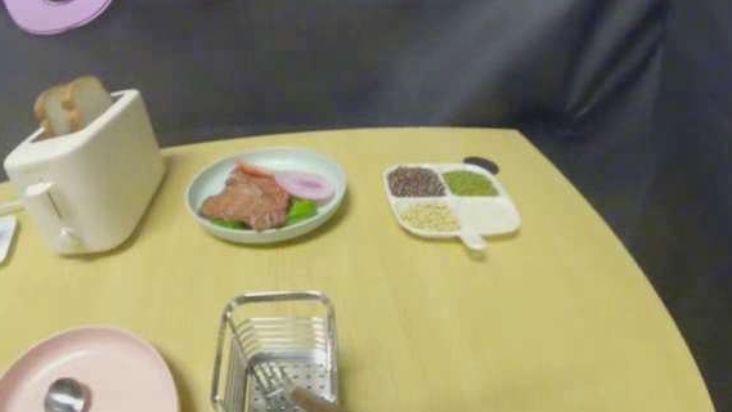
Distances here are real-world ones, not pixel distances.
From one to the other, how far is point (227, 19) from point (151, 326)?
0.573 meters

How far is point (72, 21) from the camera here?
21.52 inches

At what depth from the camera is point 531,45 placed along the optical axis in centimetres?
66.9

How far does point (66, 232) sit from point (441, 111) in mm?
644

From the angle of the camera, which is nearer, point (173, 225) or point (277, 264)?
point (277, 264)

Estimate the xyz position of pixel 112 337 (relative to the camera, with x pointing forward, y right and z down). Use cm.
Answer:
(30.6, -22.4, 12.6)

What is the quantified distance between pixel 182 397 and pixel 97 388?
8.2 cm

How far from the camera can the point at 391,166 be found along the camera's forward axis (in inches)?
22.54

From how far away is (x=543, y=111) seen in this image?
0.756 m

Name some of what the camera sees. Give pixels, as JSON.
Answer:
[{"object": "wire cutlery holder", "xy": [275, 319]}]

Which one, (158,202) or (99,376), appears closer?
(99,376)

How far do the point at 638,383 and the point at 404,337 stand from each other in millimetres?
254

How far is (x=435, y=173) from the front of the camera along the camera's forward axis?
56.5cm

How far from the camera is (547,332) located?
36.9cm

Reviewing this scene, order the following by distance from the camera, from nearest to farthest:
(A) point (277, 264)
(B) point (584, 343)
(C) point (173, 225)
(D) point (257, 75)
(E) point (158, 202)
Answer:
1. (B) point (584, 343)
2. (A) point (277, 264)
3. (C) point (173, 225)
4. (E) point (158, 202)
5. (D) point (257, 75)

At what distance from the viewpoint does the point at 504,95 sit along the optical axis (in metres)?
0.736

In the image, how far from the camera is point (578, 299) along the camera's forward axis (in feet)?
1.344

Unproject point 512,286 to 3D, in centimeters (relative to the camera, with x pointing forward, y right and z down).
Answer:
(42.0, 15.7, 8.8)
